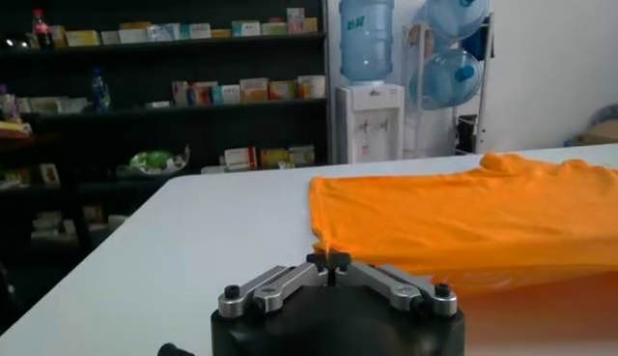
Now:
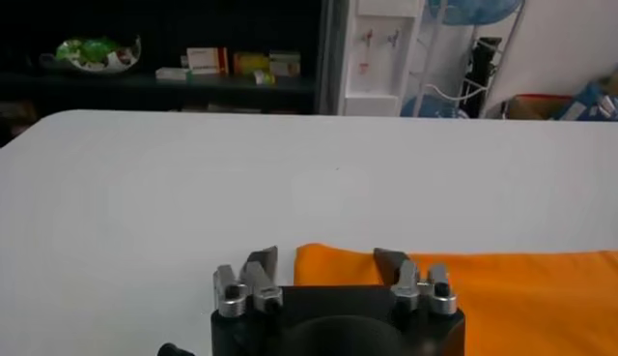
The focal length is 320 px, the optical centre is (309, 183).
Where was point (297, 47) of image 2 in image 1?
[311, 141]
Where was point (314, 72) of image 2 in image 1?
[326, 158]
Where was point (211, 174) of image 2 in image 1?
[267, 195]
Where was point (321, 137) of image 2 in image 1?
[326, 176]
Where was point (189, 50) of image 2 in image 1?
[226, 152]
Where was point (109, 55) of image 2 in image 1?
[167, 161]
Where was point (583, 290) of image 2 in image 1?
[461, 217]
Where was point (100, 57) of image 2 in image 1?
[160, 163]
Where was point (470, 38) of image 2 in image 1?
[451, 117]
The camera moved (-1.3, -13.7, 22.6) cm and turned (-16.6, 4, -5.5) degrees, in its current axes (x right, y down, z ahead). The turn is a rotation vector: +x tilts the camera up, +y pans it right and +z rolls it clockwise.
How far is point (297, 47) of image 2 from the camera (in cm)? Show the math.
Same point in image 1: (311, 141)
Lens distortion: small
With the camera's turn undone = (311, 141) rotated by (16.6, -4, 5.5) degrees = (297, 39)
Parallax in y = 39 − 47 = -8 px, too small to triangulate
Depth by eye ≈ 152.6 cm
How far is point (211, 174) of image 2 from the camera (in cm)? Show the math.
Same point in image 1: (267, 195)
Lens distortion: small
With the camera's turn undone = (267, 195) rotated by (16.6, -4, 5.5) degrees = (246, 95)
Parallax in y = 95 − 174 = -79 px
Pixels from centre = 95 − 183 = -88 px
Depth = (focal length × move down − pixels from centre × move ahead) / parallax = (320 × (-13.7) − (-88) × 22.6) / (-79) = (-4384 − (-1988.8)) / (-79) = -2395.2 / (-79) = 30.3 cm
